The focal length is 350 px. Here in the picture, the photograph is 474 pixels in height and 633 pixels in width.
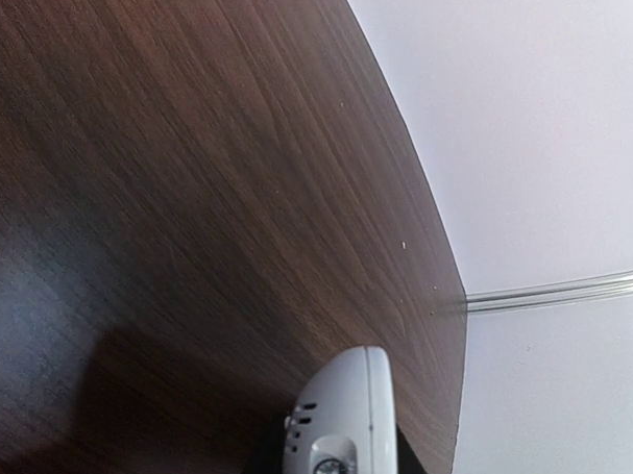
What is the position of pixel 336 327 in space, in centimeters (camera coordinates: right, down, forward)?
(1.1, 5.1, 19.6)

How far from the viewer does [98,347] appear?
8.4cm

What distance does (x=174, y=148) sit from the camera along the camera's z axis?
119 millimetres

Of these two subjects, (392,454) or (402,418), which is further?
(402,418)

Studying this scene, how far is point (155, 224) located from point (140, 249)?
11 mm

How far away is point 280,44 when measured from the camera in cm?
19.0

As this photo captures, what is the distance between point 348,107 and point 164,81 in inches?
6.76

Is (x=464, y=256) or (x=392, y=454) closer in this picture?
(x=392, y=454)

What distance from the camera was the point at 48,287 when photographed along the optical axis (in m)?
0.07

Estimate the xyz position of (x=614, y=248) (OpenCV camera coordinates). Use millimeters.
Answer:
(512, 20, 457)

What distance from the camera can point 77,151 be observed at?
0.09 m

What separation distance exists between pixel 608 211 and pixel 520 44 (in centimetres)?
30.5

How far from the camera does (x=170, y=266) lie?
112 mm

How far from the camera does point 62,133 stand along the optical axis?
0.08m

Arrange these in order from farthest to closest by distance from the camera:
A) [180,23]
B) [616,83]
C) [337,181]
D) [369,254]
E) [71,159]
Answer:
[616,83] > [369,254] > [337,181] > [180,23] > [71,159]

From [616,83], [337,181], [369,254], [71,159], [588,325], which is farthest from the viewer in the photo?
[588,325]

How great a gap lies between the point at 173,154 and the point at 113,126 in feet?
0.09

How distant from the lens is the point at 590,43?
0.914 feet

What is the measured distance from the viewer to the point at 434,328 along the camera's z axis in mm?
377

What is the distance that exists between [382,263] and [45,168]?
9.15 inches

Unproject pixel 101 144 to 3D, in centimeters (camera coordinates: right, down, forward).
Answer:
(-6.7, -2.9, 9.4)

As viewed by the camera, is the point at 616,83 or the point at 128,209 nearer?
the point at 128,209

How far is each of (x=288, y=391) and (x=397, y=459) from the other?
95mm
